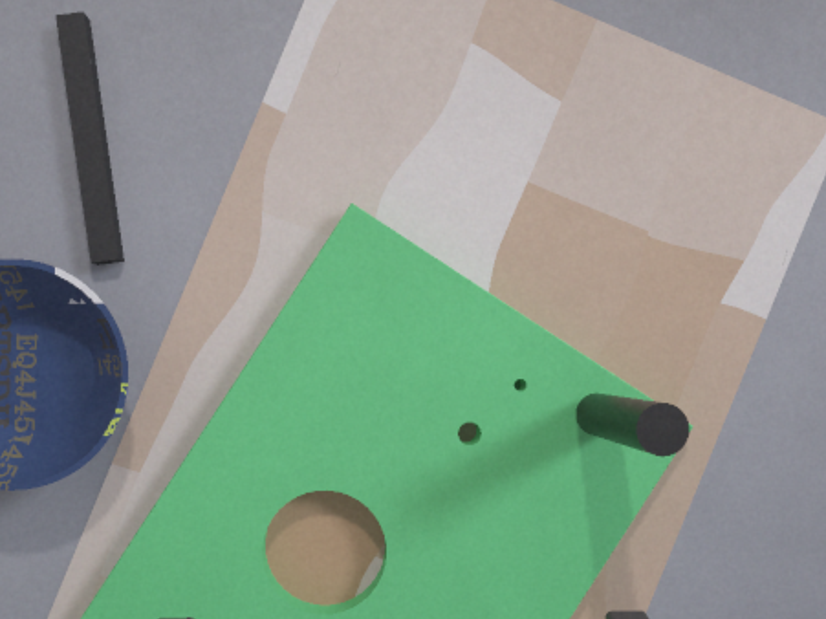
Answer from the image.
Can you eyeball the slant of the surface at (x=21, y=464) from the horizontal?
51 deg
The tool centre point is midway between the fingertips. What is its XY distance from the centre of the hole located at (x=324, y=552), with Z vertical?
2.3 centimetres
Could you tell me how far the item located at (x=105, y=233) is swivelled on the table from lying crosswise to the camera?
82 deg
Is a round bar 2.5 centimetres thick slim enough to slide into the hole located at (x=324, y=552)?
yes
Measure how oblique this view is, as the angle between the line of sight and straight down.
6 deg
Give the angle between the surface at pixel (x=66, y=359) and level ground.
0 deg
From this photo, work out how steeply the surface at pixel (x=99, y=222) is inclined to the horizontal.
0 deg
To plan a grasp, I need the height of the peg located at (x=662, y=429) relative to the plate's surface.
5.6 centimetres
